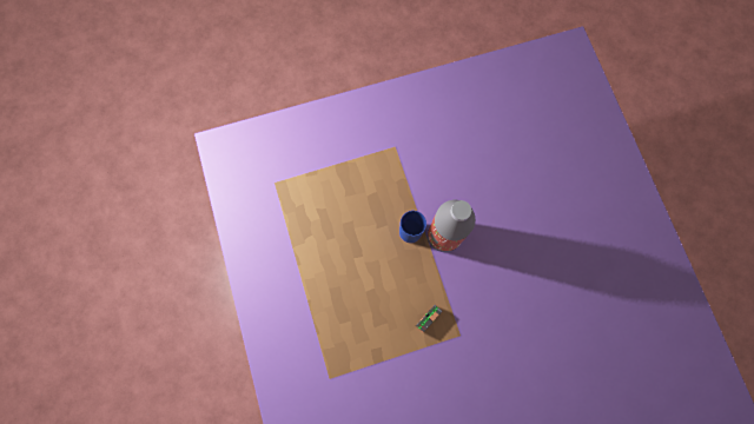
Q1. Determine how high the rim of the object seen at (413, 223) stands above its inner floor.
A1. 0.071 meters

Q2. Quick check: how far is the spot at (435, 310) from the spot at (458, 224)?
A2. 0.198 meters

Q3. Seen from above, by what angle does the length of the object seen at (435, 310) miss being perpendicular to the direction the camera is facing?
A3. 47 deg

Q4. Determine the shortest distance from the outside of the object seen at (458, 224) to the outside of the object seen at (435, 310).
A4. 0.100 meters

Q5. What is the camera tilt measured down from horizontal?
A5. 76 deg

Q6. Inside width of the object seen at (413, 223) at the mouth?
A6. 0.044 meters

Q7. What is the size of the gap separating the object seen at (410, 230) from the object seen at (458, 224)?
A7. 0.010 meters

